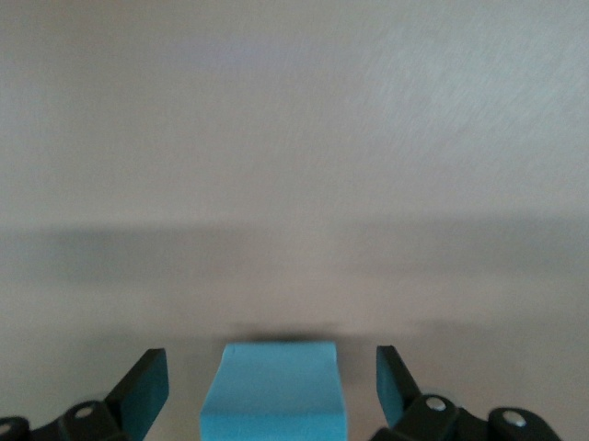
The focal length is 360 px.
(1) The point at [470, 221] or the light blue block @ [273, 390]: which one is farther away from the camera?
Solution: point at [470, 221]
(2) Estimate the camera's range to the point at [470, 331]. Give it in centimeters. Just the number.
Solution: 19.6
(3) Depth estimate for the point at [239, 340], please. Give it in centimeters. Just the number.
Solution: 20.2
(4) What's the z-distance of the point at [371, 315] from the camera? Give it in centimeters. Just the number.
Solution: 19.7
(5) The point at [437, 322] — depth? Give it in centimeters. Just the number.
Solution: 19.6
